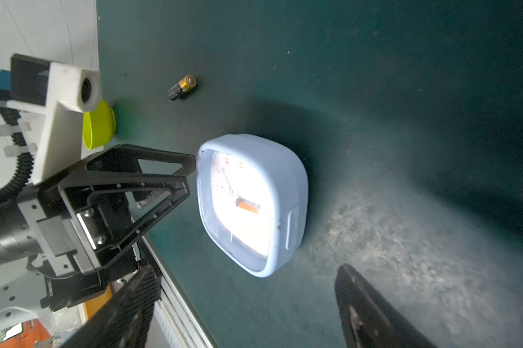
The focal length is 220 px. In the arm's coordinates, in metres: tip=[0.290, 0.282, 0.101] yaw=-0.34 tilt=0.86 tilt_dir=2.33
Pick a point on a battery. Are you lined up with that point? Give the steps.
Battery: at (183, 87)
Where the gripper would land, going straight down: (334, 220)
Offset right in the image ≈ -0.172 m
Offset up in the image ≈ 0.102 m
Image right, in the arm's axes = (cos(yaw), sin(yaw)) = (cos(-0.34), sin(-0.34)) = (0.943, -0.333)
Image up, in the arm's axes = (-sin(yaw), cos(yaw)) = (0.333, 0.943)
Move = offset right · image right + offset up · image up = -0.172 · (0.943, -0.333) + 0.102 · (0.333, 0.943) = (-0.128, 0.153) m
New position = tip + move = (0.290, 0.282) + (-0.128, 0.153) = (0.162, 0.435) m
Length of the move = √((-0.128)² + 0.153²) = 0.199 m
Lined up (within 0.02 m)? 0.199 ≥ 0.02, so no
